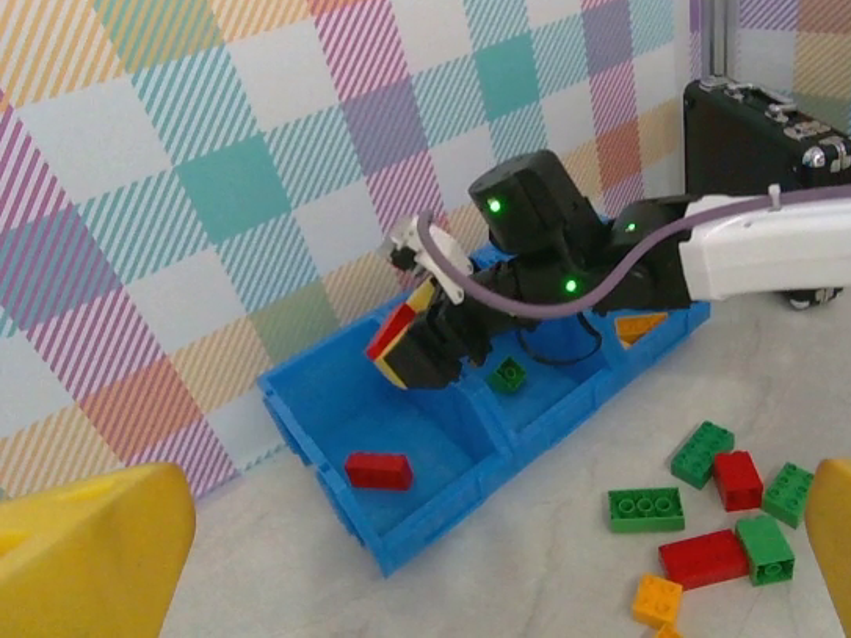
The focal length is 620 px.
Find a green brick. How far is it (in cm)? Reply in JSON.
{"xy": [638, 511], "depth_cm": 54.4}
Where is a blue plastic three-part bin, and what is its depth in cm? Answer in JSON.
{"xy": [467, 435], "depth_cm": 62.1}
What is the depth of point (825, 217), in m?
0.37
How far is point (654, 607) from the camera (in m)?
0.47
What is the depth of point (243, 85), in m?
0.58
